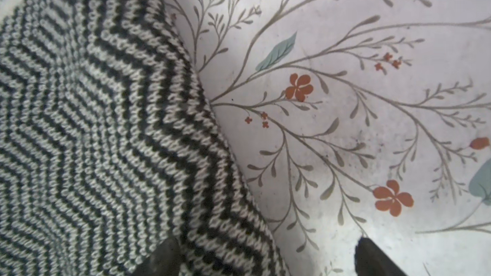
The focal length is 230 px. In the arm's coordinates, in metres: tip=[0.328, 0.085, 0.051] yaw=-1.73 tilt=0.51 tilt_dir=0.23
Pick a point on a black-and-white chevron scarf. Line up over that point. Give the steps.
Black-and-white chevron scarf: pixel (92, 166)
Going straight down, the gripper lands at: (283, 215)
Gap right in the image ≈ -0.107 m
Gap up in the image ≈ 0.027 m
Image right, in the arm's axes = (cos(yaw), sin(yaw)) = (cos(-1.73), sin(-1.73)) = (-0.159, -0.987)
Image up, in the arm's axes = (-sin(yaw), cos(yaw)) = (0.987, -0.159)
Move = gap right × image right + gap up × image up = -0.107 × (-0.159, -0.987) + 0.027 × (0.987, -0.159) = (0.044, 0.101) m
Target = tip + move = (0.328, 0.085) + (0.044, 0.101) = (0.372, 0.186) m
Distance to move = √(0.044² + 0.101²) = 0.110 m
Lined up already (within 0.02 m)? 0.110 ≥ 0.02, so no
